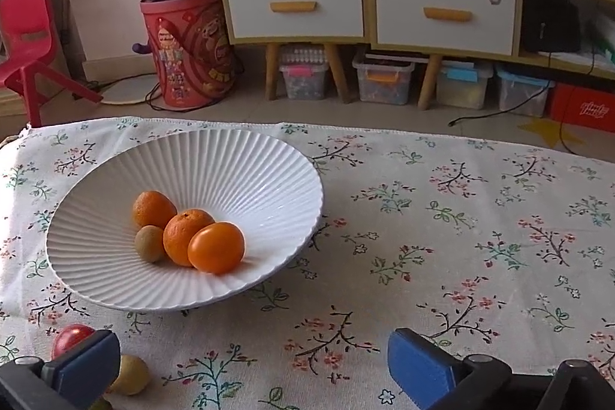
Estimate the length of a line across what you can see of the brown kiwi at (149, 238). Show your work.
Physical size ≈ 2.7 cm
Edges: (149, 225), (149, 262)
Size in the image = 262 - 225 = 37 px
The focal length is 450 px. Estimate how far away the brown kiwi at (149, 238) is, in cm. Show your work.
Depth = focal length · physical size / size in the image = 450 · 2.7 / 37 = 32.8 cm
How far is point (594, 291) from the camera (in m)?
0.26
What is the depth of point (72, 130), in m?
0.51
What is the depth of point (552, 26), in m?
0.87
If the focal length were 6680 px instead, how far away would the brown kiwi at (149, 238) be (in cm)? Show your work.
Depth = focal length · physical size / size in the image = 6680 · 2.7 / 37 = 487.5 cm
